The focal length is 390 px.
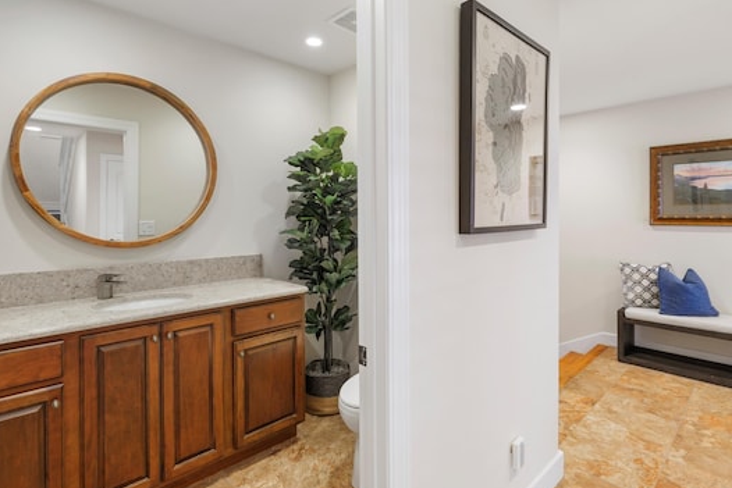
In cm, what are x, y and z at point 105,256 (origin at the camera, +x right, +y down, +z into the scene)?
(-142, 6, 220)

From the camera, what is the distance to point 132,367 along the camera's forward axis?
1.79 meters

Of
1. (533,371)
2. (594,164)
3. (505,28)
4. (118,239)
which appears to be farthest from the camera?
(594,164)

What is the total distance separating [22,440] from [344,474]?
4.48ft

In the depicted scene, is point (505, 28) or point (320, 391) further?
point (320, 391)

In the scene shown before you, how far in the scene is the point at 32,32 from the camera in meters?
1.91

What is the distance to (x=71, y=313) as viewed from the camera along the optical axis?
1.79 metres

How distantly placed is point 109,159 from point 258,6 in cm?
119

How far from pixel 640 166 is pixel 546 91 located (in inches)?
106

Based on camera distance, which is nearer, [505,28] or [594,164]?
[505,28]

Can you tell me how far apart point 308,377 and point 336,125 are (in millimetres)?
1903

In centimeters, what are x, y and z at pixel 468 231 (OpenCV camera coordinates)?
(35, -4, 132)

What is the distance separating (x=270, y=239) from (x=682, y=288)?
337cm

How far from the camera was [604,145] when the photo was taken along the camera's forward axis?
3917 millimetres

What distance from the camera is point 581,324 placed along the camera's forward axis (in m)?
4.24

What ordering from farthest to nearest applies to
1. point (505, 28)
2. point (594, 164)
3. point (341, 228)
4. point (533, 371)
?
1. point (594, 164)
2. point (341, 228)
3. point (533, 371)
4. point (505, 28)

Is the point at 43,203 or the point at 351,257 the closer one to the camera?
the point at 43,203

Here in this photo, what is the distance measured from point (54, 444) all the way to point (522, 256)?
2006mm

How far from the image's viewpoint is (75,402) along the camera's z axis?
1638 millimetres

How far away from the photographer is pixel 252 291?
229 centimetres

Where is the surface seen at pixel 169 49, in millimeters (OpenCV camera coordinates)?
(-1173, -1167, 2342)

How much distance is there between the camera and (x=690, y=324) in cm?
313

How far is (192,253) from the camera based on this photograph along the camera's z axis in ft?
8.18
